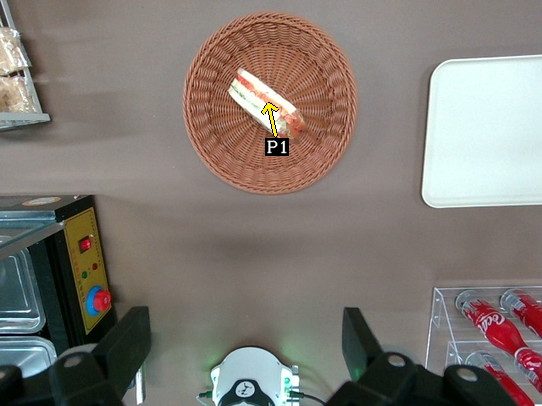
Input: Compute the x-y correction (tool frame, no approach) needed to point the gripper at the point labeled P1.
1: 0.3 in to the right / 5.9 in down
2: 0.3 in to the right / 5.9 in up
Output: 2: 0.3 in to the right / 5.9 in up
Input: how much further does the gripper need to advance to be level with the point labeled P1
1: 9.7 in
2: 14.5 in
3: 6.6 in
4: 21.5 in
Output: 2: 14.5 in
